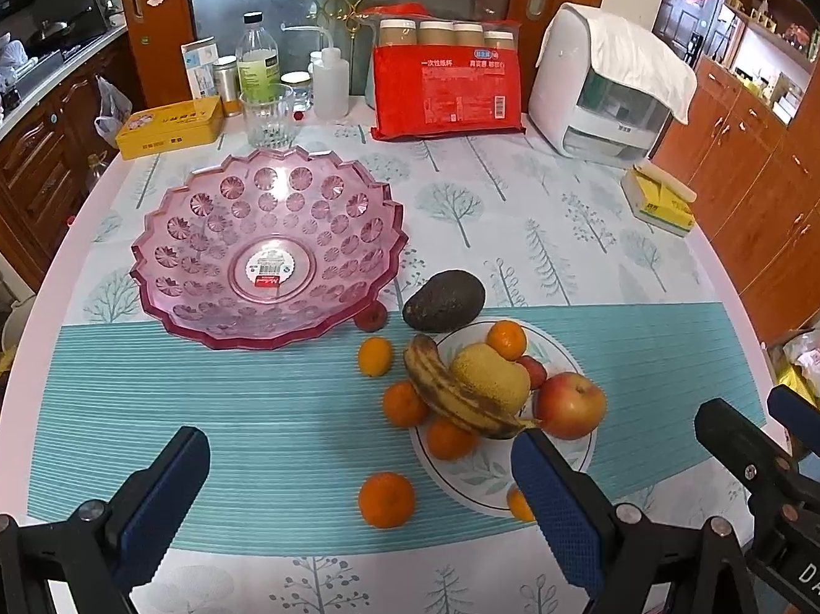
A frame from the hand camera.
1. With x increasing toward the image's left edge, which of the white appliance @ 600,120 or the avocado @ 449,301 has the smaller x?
The white appliance.
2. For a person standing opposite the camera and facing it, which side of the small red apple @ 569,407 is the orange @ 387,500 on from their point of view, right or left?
Right.
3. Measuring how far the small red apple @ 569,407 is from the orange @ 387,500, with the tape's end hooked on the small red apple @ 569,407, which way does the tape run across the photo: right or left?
Left.
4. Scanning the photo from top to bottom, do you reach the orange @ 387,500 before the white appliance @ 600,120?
No.
